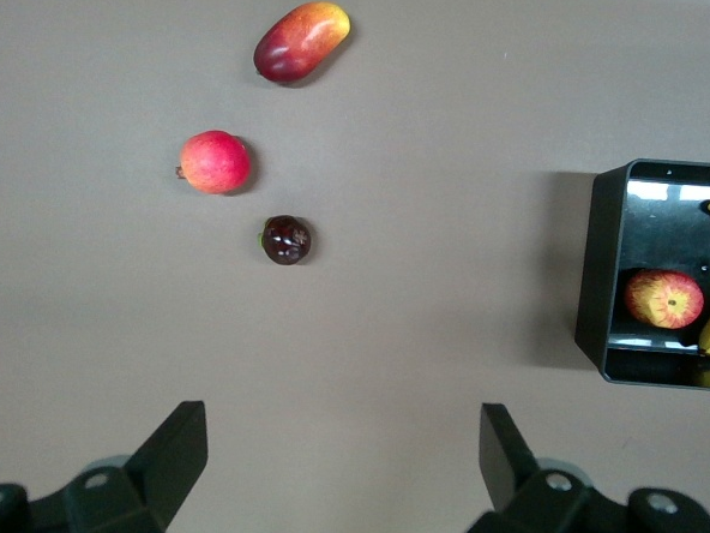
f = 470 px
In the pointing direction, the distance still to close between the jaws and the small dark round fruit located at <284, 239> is 39.7 centimetres.
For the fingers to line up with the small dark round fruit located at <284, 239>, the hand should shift 9.5 centimetres left.
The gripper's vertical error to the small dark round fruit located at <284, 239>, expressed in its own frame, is 4.2 centimetres up.
